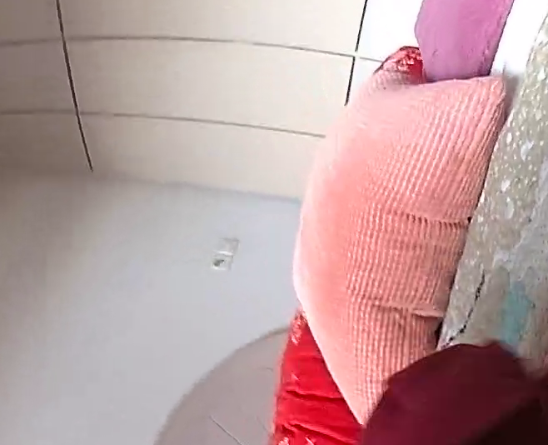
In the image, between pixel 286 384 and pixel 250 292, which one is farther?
pixel 250 292

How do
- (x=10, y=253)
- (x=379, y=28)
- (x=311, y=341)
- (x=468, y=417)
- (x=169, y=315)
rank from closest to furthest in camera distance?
(x=468, y=417) < (x=311, y=341) < (x=379, y=28) < (x=169, y=315) < (x=10, y=253)

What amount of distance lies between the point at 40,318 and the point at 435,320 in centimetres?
204.9

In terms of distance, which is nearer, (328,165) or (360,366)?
(360,366)

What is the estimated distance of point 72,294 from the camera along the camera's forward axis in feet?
7.23

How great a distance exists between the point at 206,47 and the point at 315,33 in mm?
456

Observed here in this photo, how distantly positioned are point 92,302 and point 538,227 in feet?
7.03

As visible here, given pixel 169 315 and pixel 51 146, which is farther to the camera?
pixel 51 146

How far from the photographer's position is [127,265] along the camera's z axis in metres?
2.31

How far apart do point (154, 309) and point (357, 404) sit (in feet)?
5.71

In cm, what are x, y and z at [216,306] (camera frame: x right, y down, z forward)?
(-24.7, 34.2, 214.8)

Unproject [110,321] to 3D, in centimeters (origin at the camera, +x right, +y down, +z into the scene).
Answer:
(-71.2, 38.0, 210.4)

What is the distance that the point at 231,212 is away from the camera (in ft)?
8.33

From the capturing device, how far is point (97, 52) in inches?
85.42

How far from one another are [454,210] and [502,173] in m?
0.07

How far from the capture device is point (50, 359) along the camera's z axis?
197.2 centimetres

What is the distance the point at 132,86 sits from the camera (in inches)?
89.84

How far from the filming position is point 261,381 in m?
1.87

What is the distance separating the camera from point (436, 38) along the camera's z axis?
67.1cm

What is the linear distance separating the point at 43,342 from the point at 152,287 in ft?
1.79

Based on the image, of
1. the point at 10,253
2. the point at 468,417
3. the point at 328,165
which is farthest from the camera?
the point at 10,253

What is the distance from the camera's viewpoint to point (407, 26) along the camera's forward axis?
5.958 feet

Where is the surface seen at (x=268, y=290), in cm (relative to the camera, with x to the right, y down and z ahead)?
(-2.4, 28.9, 220.4)
